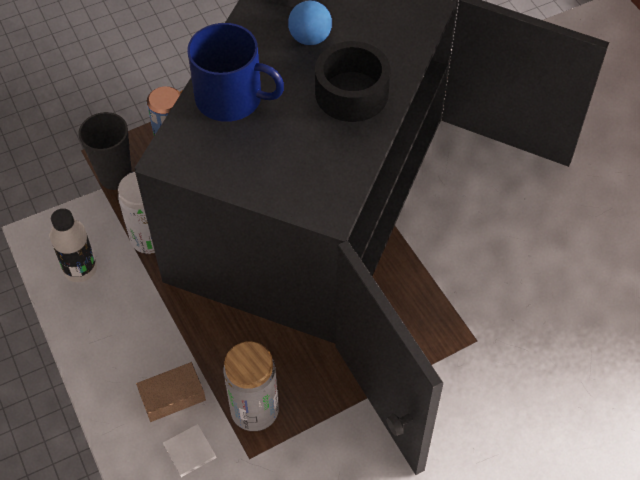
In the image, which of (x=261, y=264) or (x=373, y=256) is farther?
(x=373, y=256)

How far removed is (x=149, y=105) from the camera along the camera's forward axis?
1.582 meters

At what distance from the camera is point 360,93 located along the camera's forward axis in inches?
53.06

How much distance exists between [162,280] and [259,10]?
0.415 metres

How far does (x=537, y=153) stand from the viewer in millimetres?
1686

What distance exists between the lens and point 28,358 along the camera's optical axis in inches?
95.59

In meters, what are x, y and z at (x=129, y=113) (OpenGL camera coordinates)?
(-0.506, 0.336, -2.824)

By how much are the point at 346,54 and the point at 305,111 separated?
9.4 centimetres

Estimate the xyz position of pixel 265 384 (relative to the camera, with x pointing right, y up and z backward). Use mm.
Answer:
(-68, -182, -1336)

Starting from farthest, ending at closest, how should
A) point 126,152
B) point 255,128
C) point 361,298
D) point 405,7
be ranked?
1. point 126,152
2. point 405,7
3. point 255,128
4. point 361,298

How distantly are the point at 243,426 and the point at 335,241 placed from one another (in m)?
0.309

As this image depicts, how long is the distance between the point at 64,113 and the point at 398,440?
1729mm

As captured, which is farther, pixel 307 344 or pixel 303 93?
pixel 307 344

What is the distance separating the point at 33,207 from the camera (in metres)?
2.659

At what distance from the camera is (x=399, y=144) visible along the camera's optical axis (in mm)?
1529

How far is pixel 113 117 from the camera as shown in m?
1.601

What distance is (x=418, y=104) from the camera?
157.0 centimetres

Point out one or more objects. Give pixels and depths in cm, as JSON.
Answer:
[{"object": "jar", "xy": [251, 386], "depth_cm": 132.2}, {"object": "cup", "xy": [103, 137], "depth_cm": 163.4}]
